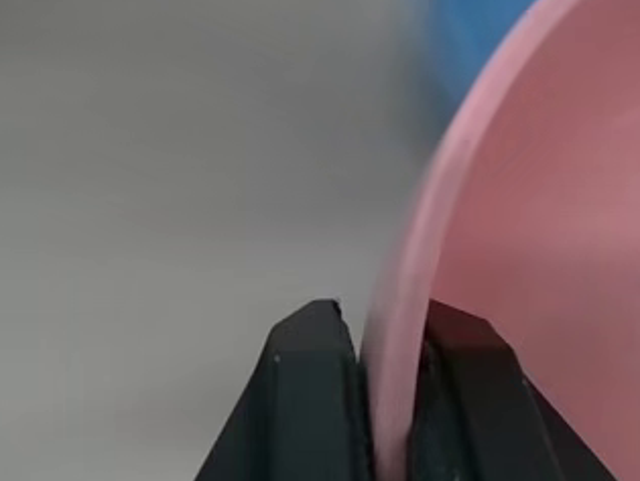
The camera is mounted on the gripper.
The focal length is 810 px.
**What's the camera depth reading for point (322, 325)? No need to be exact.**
3 inches

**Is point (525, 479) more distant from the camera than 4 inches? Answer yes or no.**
no

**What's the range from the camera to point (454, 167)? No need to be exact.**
3 inches

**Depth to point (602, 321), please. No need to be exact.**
5 inches

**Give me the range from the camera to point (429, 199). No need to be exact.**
3 inches

